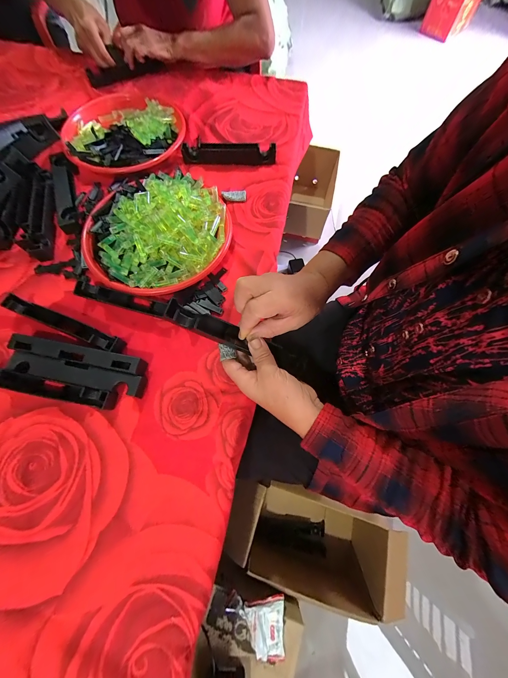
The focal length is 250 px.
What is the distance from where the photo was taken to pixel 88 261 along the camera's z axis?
1.371 ft

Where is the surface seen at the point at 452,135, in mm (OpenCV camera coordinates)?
(203, -208, 253)

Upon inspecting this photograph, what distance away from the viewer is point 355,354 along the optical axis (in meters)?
0.393

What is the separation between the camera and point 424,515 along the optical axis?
0.791 ft

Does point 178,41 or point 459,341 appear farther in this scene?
point 178,41

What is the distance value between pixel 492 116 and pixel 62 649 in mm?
676

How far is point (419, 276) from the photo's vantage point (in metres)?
0.243

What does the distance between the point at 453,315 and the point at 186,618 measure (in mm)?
438

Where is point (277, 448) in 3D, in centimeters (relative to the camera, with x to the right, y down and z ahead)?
(3.8, 17.7, 40.0)

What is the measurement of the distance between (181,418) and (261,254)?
312 mm

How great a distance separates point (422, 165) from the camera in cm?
29.4

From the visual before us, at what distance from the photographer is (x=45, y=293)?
1.390 ft

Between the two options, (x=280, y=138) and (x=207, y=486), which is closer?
(x=207, y=486)

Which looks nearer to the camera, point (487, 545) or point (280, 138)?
point (487, 545)

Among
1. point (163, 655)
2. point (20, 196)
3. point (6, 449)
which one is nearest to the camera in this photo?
point (163, 655)

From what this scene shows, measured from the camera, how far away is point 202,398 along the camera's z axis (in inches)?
14.41

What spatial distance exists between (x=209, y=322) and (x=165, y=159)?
16.85 inches

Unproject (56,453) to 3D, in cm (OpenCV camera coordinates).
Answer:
(-27.4, 15.8, 34.3)

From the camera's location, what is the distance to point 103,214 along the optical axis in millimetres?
438

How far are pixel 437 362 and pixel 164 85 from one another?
871 millimetres

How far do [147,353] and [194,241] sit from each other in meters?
0.198

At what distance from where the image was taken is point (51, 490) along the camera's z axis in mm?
328

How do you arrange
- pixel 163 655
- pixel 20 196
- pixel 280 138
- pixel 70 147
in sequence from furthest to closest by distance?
pixel 280 138, pixel 70 147, pixel 20 196, pixel 163 655
